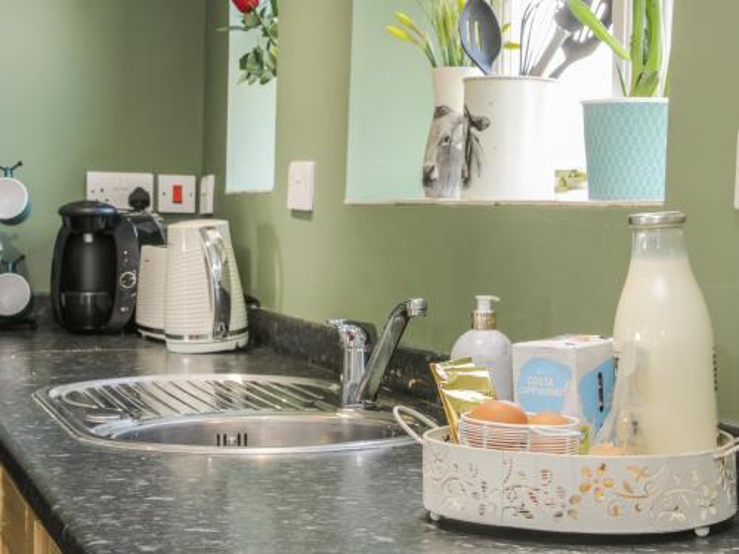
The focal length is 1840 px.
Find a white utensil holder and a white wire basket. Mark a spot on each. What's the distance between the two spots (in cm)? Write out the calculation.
White utensil holder: at (510, 138), depth ~ 253.7 cm
White wire basket: at (520, 436), depth ~ 182.1 cm
Offset in the image plane ~ 35.3 cm
Depth offset = 253.7 - 182.1 = 71.6 cm
Straight-line distance = sqrt(offset in the image plane**2 + depth offset**2) = sqrt(35.3**2 + 71.6**2) = 79.8 cm
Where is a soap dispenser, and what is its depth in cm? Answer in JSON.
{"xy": [488, 347], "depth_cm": 224.7}
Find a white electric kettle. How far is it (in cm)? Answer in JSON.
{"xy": [203, 290], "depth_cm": 319.4}
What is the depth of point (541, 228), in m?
2.388
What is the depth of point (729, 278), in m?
2.060
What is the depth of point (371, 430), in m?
2.558
